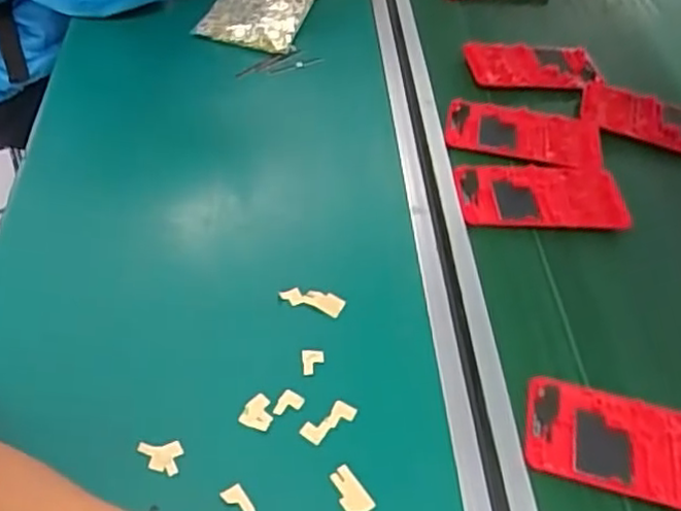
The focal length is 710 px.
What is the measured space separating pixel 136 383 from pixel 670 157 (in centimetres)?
65.8

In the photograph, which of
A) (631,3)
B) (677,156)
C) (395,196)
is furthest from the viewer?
(631,3)

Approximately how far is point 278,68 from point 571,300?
0.331m

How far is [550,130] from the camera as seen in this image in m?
0.633

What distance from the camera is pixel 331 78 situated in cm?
66.7

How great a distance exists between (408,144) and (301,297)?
0.188m

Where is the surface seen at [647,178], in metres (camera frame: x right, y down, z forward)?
(0.250, -0.064, 0.624)

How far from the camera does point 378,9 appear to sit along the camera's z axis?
2.290ft

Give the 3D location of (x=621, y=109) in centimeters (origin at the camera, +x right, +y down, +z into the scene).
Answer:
(24.4, -12.9, 66.0)

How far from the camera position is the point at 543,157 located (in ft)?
1.991

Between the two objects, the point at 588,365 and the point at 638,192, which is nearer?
the point at 588,365

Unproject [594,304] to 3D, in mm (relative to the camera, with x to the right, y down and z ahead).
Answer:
(170, 33, 512)

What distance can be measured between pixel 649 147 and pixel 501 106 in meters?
0.128

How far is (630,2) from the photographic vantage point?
2.736ft

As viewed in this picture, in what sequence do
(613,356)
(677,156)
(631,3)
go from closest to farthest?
(613,356)
(677,156)
(631,3)

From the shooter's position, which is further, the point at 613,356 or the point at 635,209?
the point at 635,209

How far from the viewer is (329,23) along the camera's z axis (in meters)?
0.715

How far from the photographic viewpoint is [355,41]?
679mm

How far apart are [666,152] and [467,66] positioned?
0.606ft

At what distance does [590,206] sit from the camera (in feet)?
1.879

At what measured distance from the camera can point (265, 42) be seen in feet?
2.165

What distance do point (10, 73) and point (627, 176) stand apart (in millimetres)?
679

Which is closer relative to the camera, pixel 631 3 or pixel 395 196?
pixel 395 196
